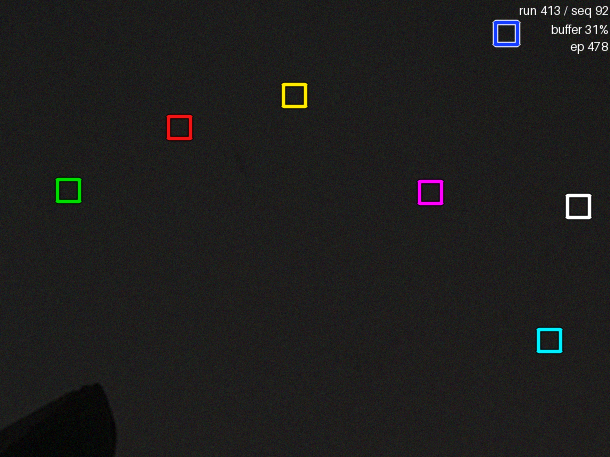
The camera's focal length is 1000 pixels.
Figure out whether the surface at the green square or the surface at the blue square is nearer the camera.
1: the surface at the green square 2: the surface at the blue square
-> 2
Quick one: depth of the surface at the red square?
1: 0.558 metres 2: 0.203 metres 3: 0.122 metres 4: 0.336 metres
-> 4
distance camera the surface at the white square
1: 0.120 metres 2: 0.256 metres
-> 2
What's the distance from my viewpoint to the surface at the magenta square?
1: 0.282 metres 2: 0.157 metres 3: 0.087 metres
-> 1
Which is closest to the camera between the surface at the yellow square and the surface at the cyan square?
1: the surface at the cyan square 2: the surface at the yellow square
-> 1
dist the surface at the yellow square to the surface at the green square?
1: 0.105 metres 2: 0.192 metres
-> 1
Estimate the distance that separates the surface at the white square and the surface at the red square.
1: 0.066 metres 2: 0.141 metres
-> 2
